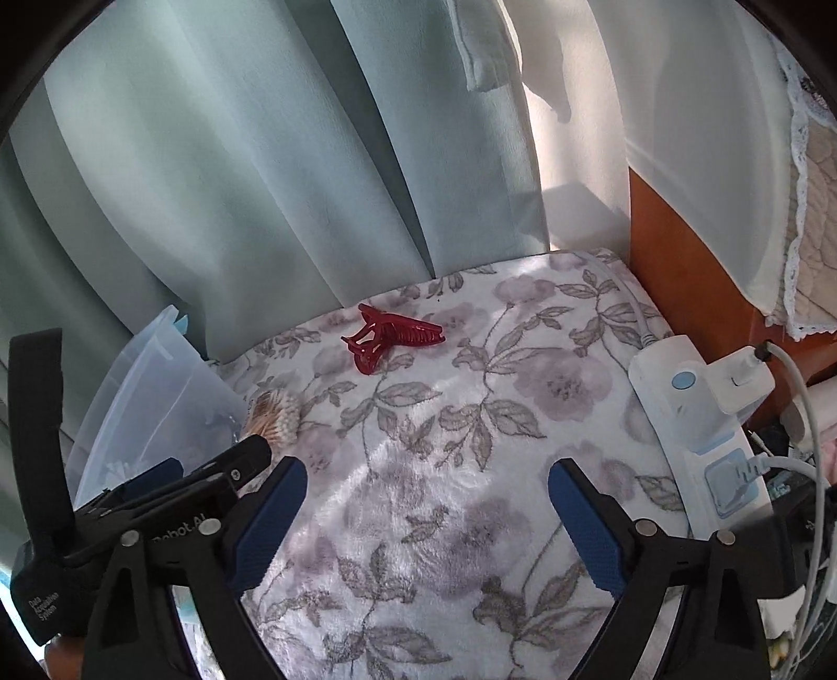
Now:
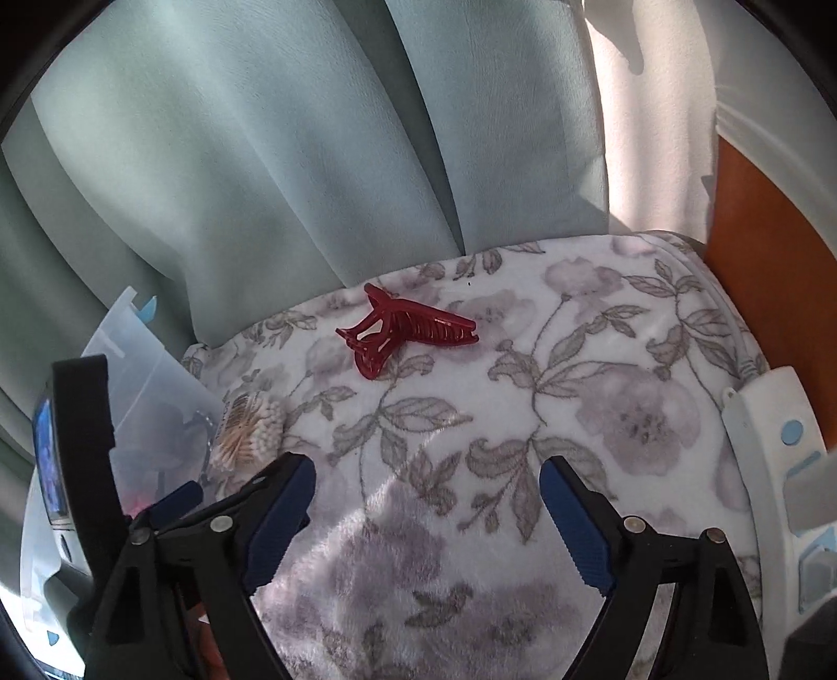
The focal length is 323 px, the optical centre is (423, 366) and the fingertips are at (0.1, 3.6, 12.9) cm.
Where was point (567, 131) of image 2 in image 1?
[508, 178]
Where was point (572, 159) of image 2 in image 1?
[513, 199]
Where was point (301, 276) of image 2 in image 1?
[307, 300]
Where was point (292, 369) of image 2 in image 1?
[302, 373]
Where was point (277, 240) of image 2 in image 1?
[288, 271]
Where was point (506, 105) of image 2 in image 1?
[459, 167]
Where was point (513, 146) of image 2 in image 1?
[466, 195]
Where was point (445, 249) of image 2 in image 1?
[420, 275]
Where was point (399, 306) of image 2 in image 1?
[386, 319]
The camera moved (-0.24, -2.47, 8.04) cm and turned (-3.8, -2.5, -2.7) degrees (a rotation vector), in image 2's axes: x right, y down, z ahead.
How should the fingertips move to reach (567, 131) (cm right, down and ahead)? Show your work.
Same point in image 1: (508, 178)
Lens distortion: too large to triangulate
Depth by eye ≈ 16.5 cm
Right of the camera ≈ 10.2 cm
Down from the camera ≈ -16.6 cm
From the fingertips = (right, down, depth) - fingertips = (10.2, -16.6, 16.5) - (0.1, 3.6, 12.9) = (10.1, -20.2, 3.6) cm
Is that point where the fingertips would close? no
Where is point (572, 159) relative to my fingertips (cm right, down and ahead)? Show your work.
Same point in image 1: (513, 199)
Lens distortion: too large to triangulate
Depth by eye ≈ 18.5 cm
Right of the camera ≈ 11.1 cm
Down from the camera ≈ -15.5 cm
From the fingertips = (right, down, depth) - fingertips = (11.1, -15.5, 18.5) - (0.1, 3.6, 12.9) = (11.0, -19.1, 5.6) cm
Is that point where the fingertips would close? no
